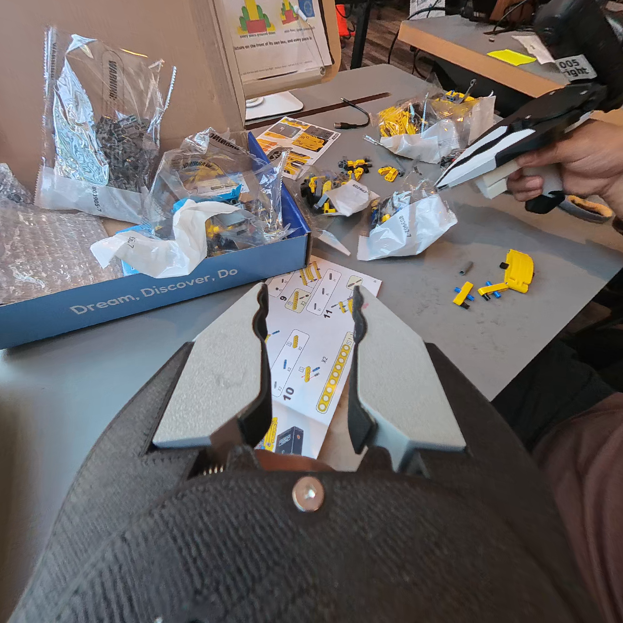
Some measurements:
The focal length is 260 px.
how far away is the spot at pixel column 104, row 353 from the camera in this shot
Answer in mm. Leave out the unit.
252
Estimate the distance that separates the spot at pixel column 568, row 108 and the spot at pixel column 189, row 356. Answer in mm. Leave out the unit.
411
What's the depth to the spot at pixel column 171, row 320 (mm)? Leave out the unit.
276
What's the camera depth reading for the spot at pixel column 401, row 441 (mm)? Leave out the unit.
63
